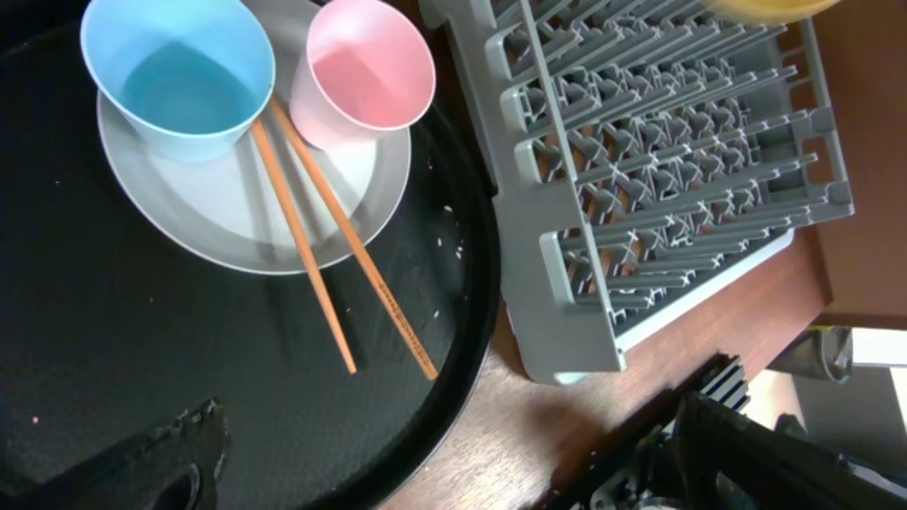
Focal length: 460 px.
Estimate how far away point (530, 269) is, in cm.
36.7
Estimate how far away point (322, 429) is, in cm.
31.0
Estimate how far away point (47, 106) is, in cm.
24.9
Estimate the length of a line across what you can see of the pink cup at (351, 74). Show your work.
Actual size ≈ 7.9 cm
Endpoints: (296, 74), (434, 74)
Size in pixels = 434 - 296 = 138 px
